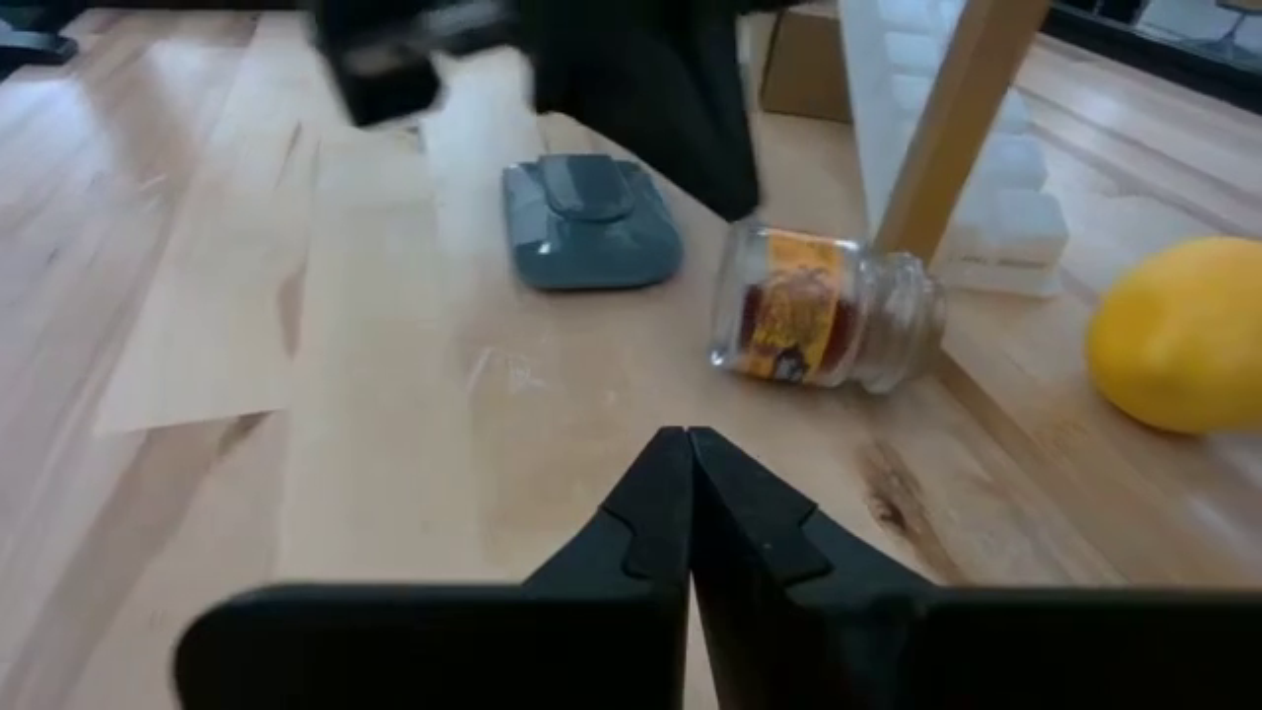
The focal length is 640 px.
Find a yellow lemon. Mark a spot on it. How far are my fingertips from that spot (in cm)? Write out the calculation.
Where the fingertips would meet: pixel (690, 462), depth ≈ 10.9 cm
Yellow lemon: pixel (1184, 336), depth ≈ 16.0 cm
Forward = object depth - fingertip depth = 16.0 - 10.9 = 5.1 cm
Right of the fingertips ≈ 13.0 cm
Down from the fingertips ≈ -2.3 cm
Distance = √(forward² + right² + down²) = √(5.1² + 13.0² + (-2.3)²) = 14.2 cm
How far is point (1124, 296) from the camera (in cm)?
17.6
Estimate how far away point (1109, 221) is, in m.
0.287
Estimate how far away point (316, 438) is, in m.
0.159
